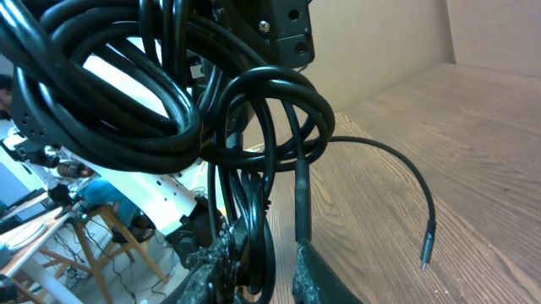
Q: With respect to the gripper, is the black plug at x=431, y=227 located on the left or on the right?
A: right
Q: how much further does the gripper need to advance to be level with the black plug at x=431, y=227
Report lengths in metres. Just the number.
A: 0.249
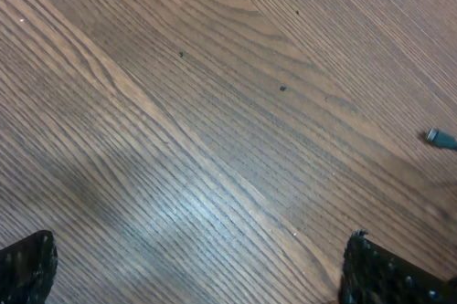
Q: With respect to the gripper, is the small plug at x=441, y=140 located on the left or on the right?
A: right
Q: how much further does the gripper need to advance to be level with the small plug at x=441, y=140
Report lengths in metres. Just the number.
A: 0.177
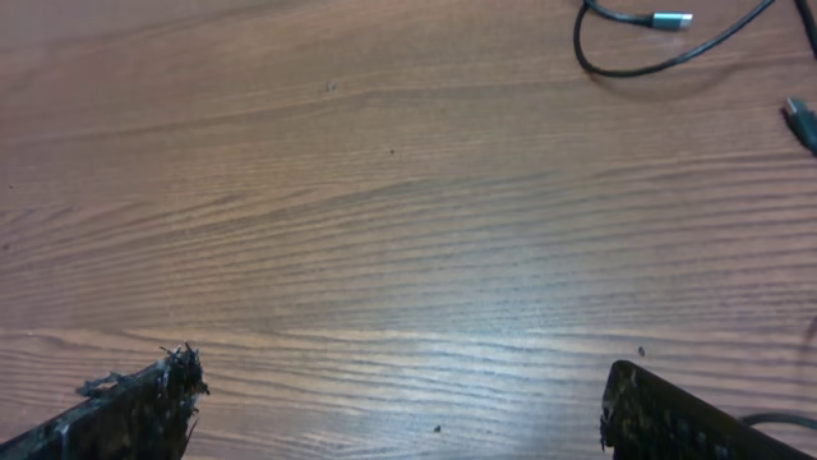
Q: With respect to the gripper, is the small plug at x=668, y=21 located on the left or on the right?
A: right
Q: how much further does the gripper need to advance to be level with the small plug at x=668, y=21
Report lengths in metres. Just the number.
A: 0.317
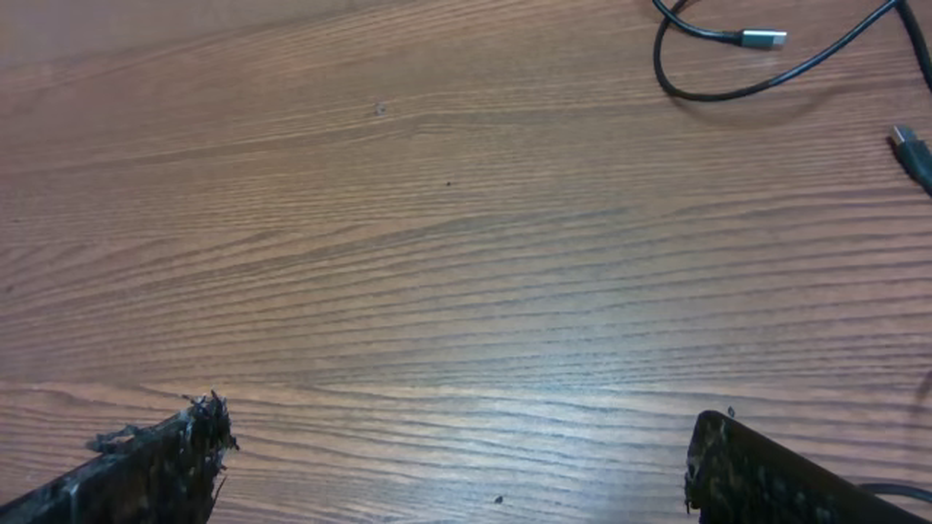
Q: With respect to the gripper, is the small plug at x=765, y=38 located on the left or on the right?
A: right
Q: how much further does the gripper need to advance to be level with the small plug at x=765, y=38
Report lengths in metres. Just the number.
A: 0.317
